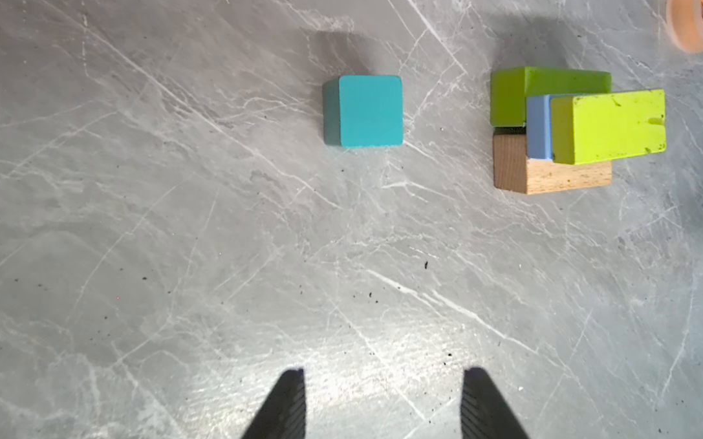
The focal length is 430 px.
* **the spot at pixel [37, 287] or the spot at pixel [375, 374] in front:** the spot at pixel [37, 287]
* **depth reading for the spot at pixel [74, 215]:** 19.1 centimetres
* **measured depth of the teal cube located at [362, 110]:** 18.7 centimetres
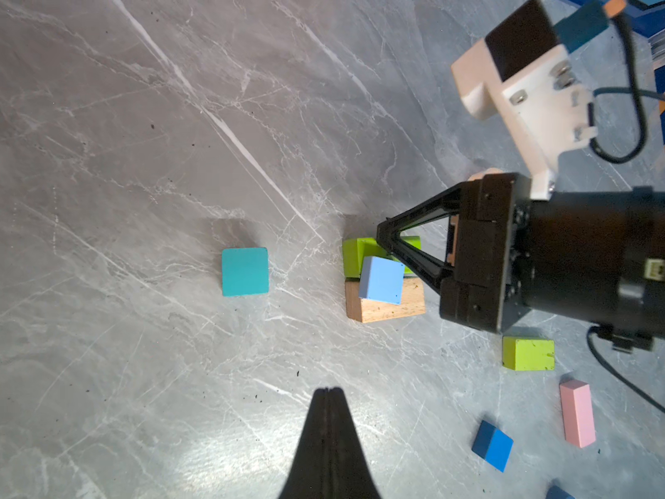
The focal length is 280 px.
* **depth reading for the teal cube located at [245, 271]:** 18.6 centimetres
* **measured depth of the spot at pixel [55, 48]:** 18.2 centimetres
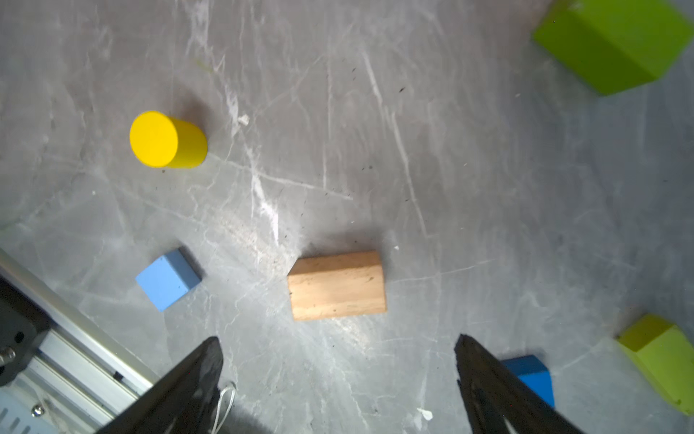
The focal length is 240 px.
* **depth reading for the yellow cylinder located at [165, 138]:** 14.4 centimetres
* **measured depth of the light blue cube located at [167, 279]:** 17.1 centimetres
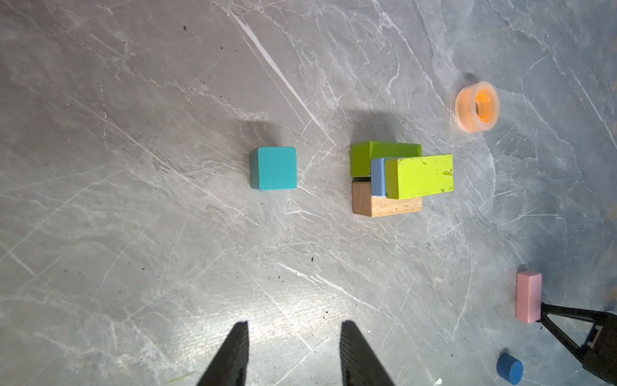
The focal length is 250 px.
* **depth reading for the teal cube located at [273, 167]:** 18.7 centimetres
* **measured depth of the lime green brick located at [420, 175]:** 20.7 centimetres
